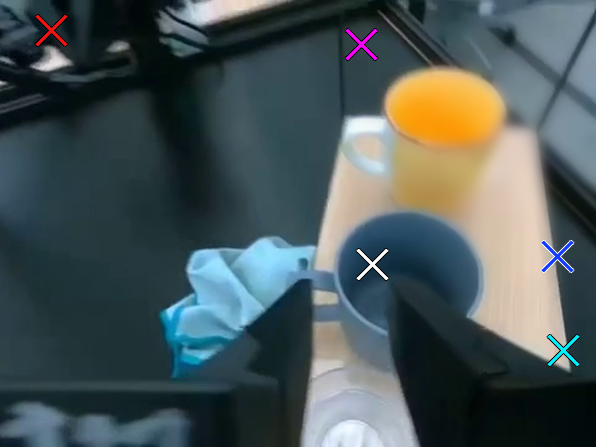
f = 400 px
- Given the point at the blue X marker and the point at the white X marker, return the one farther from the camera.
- The point at the blue X marker
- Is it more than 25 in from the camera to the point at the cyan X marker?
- No
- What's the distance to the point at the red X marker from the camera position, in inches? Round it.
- 15 in
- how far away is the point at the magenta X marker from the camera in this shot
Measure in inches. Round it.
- 22 in
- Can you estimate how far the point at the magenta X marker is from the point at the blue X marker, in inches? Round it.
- 15 in
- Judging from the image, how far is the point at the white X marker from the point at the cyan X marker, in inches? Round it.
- 6 in
